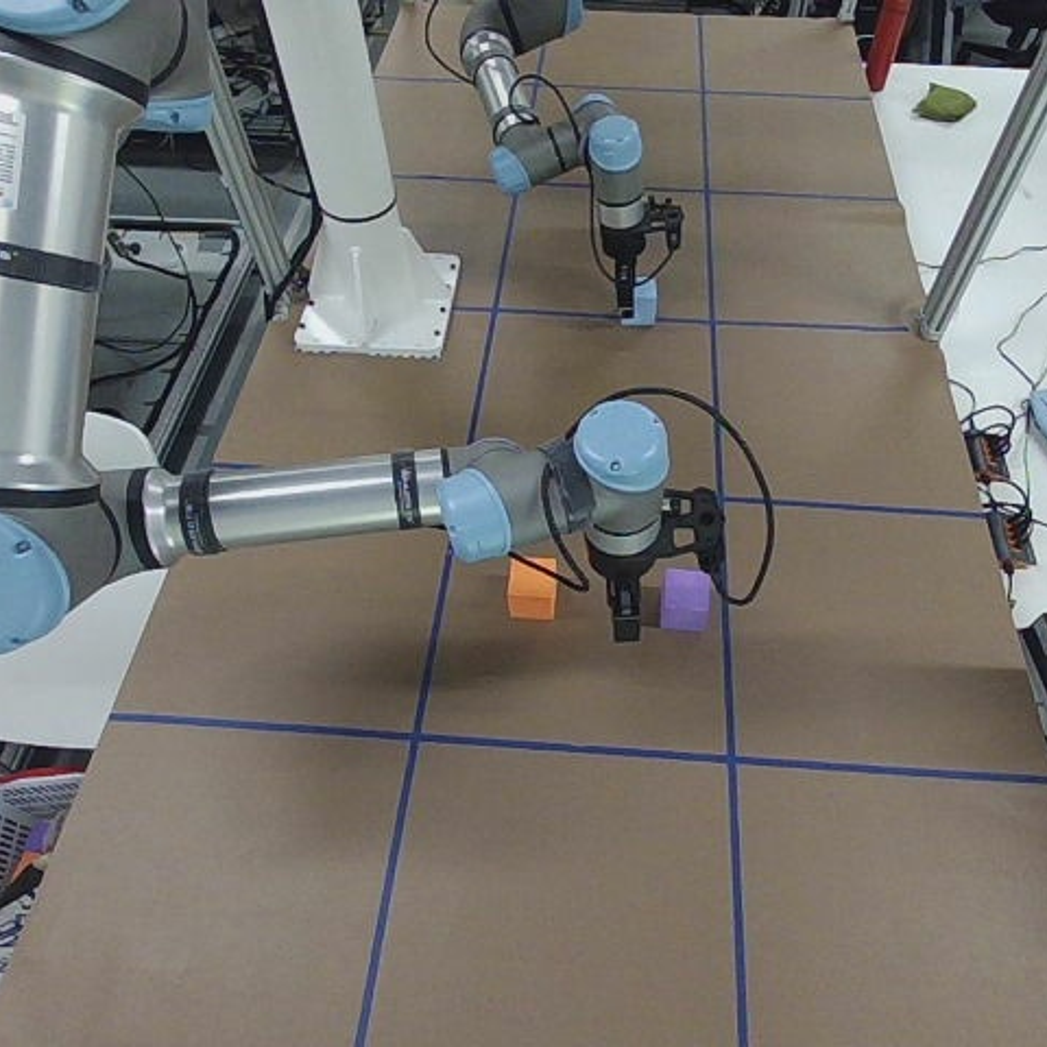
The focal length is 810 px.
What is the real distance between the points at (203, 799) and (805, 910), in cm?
72.0
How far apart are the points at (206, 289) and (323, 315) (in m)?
1.383
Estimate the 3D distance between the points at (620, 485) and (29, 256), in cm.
44.4
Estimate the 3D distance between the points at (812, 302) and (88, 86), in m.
1.245
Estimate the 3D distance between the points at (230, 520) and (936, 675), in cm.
88.9
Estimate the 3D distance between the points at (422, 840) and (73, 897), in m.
0.395
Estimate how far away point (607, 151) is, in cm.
117.4
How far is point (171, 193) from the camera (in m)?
3.116
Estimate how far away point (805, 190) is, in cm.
169.9
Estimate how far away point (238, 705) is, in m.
1.044
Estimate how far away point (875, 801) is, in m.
0.977
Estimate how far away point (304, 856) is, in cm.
93.8
